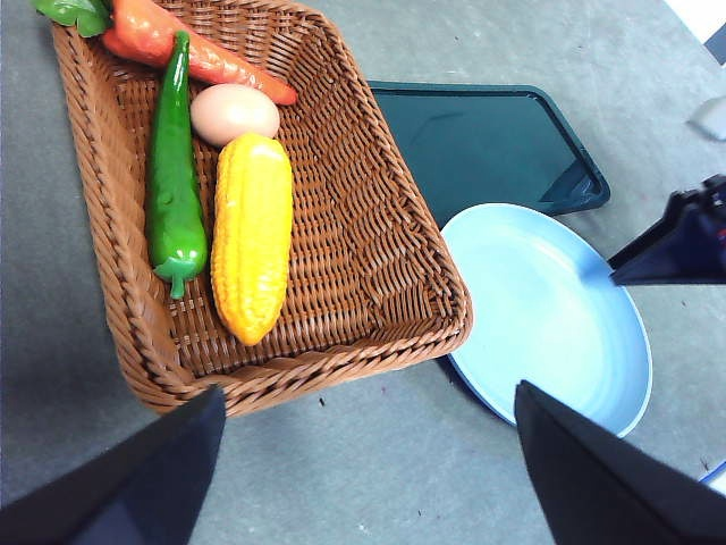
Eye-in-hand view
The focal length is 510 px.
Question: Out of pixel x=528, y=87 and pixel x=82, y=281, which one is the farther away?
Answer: pixel x=528, y=87

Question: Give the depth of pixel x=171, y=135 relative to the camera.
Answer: 32.3cm

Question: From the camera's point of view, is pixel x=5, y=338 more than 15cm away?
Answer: yes

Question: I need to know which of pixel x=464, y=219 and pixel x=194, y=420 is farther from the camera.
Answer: pixel x=464, y=219

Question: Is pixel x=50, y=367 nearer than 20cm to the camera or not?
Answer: no

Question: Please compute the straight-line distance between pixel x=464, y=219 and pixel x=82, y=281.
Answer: 27.4cm

